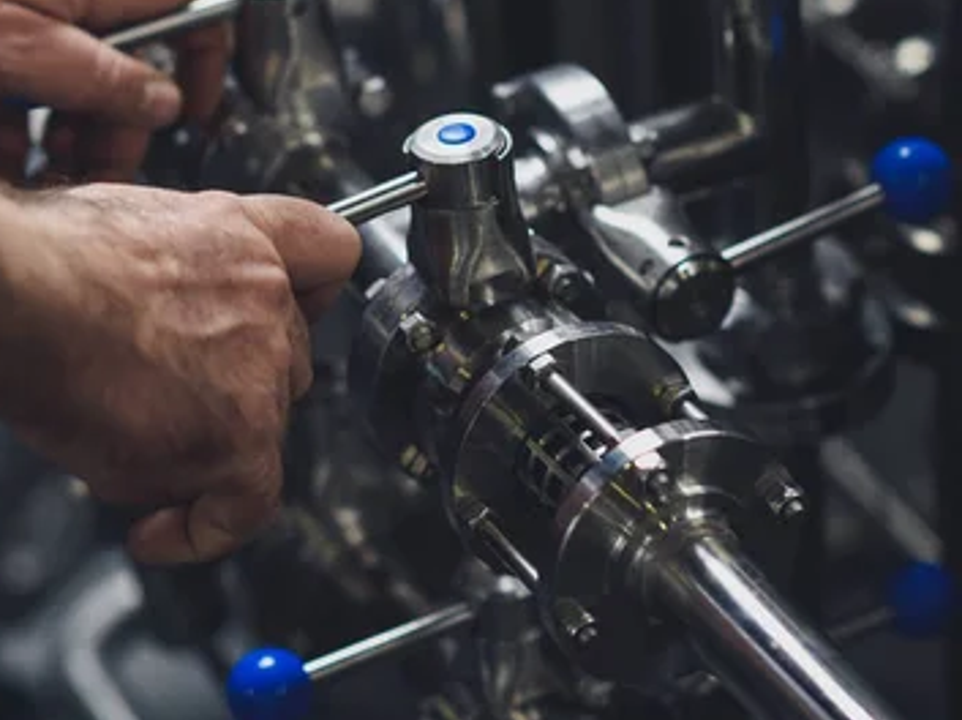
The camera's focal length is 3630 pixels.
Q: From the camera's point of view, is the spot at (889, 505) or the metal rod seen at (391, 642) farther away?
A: spot at (889, 505)
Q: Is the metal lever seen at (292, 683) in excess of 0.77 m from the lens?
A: yes
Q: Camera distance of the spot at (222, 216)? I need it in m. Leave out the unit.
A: 1.42
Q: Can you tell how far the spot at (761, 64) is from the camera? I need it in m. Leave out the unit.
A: 1.60
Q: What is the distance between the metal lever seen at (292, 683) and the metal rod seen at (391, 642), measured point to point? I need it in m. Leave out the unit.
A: 0.04
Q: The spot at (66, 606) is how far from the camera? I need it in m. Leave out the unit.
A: 2.25
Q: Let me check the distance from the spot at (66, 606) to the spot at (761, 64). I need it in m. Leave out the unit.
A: 0.81
